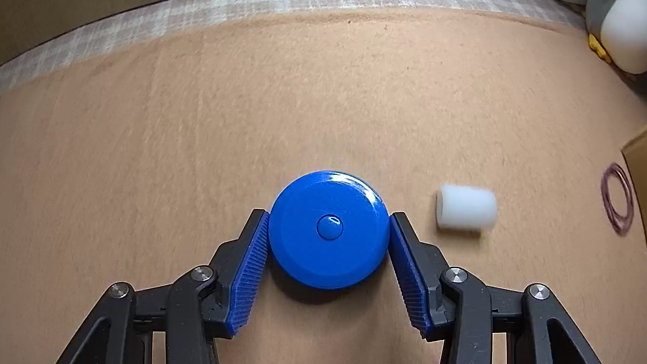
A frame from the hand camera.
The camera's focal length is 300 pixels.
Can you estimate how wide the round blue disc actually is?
Just about 0.047 m.
